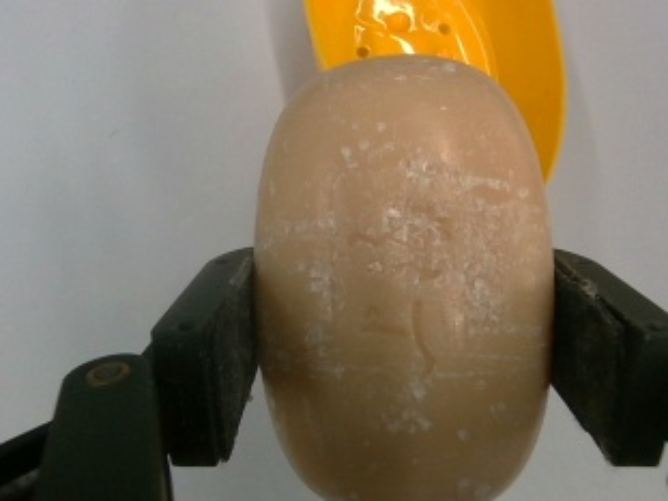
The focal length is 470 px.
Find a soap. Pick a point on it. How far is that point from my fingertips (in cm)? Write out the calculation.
Where the fingertips would meet: pixel (397, 284), depth ≈ 11.2 cm
Soap: pixel (402, 274), depth ≈ 7.2 cm
Ahead = object depth - fingertip depth = 7.2 - 11.2 = -4.0 cm
Right of the fingertips ≈ -0.2 cm
Down from the fingertips ≈ -0.4 cm
Distance = sqrt(ahead^2 + right^2 + down^2) = sqrt((-4.0)^2 + (-0.2)^2 + (-0.4)^2) = 4.0 cm
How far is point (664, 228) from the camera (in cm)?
19.1
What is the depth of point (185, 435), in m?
0.069
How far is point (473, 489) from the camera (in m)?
0.077
